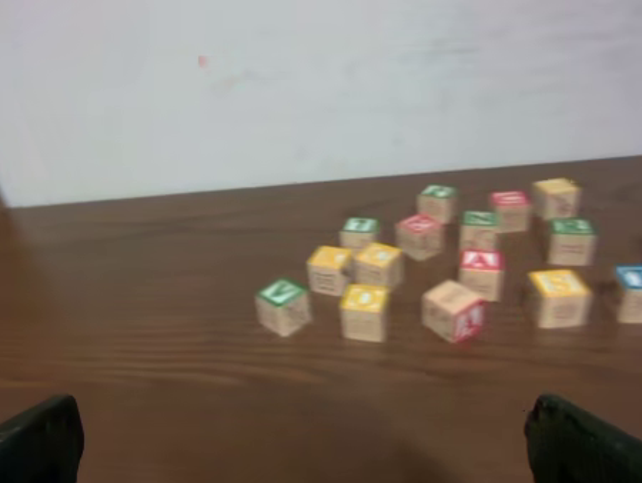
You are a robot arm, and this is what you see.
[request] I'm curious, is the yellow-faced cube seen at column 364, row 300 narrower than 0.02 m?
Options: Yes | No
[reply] No
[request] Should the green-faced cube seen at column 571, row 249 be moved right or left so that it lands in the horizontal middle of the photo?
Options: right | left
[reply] left
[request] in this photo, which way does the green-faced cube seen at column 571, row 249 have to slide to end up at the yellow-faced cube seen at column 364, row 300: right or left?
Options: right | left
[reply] left
